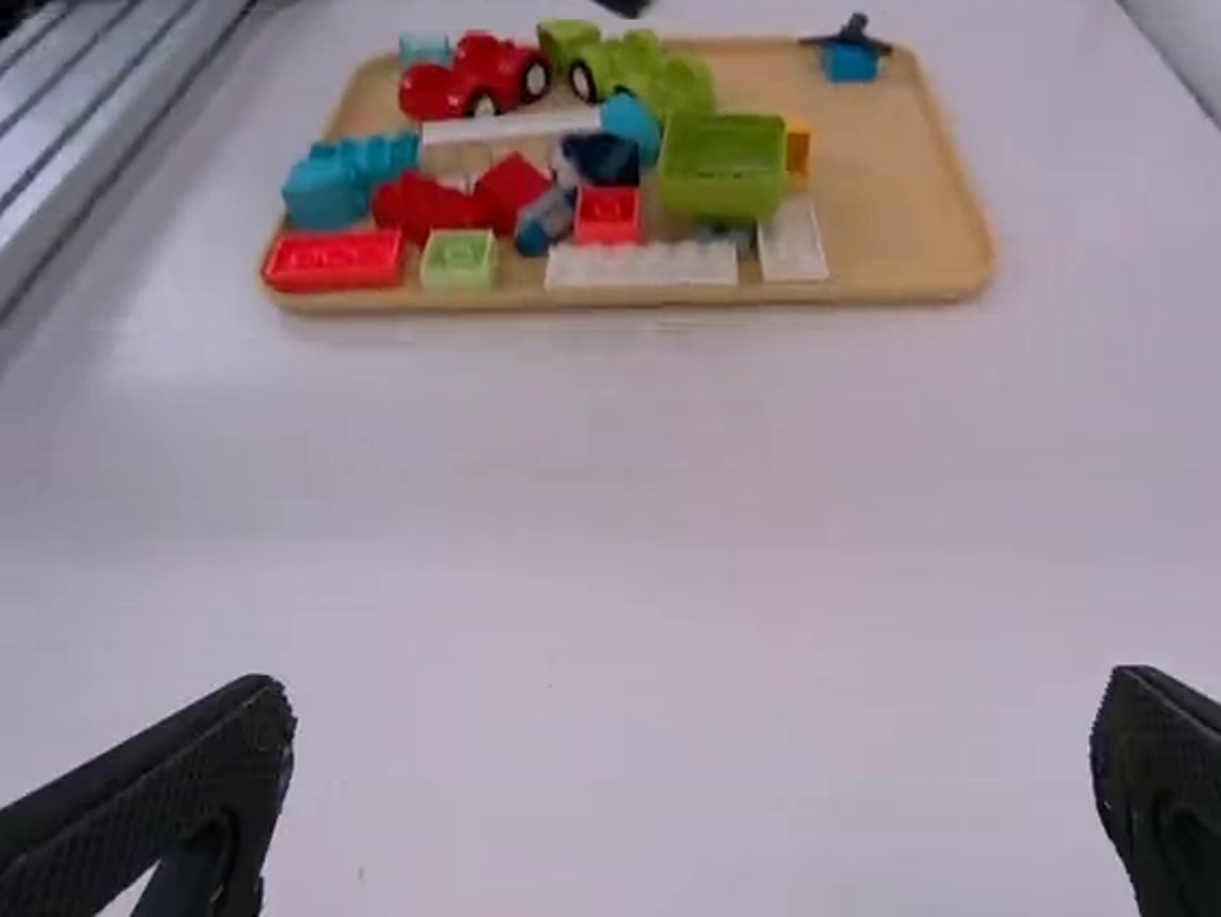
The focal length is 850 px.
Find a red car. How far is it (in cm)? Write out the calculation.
Position in the image: (467, 83)
Edge pixels: (399, 83), (549, 65)
Size in pixels = √((549 − 399)² + (83 − 65)²) = 151 px
Actual size ≈ 9.6 cm
Depth = focal length × actual size ÷ size in pixels = 850 × 9.6 ÷ 151 = 54.0 cm
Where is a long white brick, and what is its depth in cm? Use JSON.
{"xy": [643, 264], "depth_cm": 42.5}
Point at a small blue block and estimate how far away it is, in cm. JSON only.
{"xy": [853, 63], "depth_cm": 56.7}
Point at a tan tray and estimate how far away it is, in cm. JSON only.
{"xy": [898, 195], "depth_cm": 48.2}
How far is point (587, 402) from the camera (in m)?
0.38
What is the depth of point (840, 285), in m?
0.42
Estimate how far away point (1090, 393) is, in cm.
38.3
